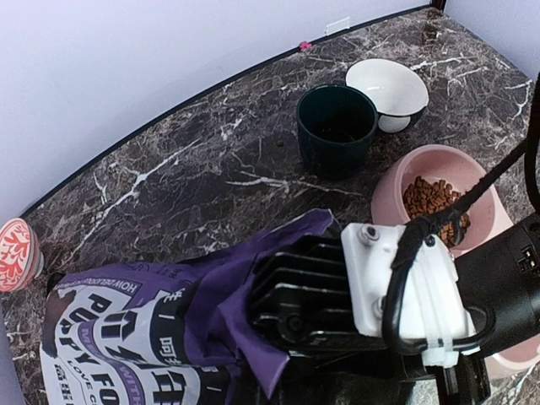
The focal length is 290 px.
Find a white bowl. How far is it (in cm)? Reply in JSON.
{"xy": [396, 90], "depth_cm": 35.9}
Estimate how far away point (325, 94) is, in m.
0.315
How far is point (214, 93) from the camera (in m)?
0.444
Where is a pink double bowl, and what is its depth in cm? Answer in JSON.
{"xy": [434, 162], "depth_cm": 30.8}
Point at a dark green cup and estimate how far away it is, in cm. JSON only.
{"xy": [336, 116], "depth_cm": 34.1}
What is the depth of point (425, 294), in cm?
7.9
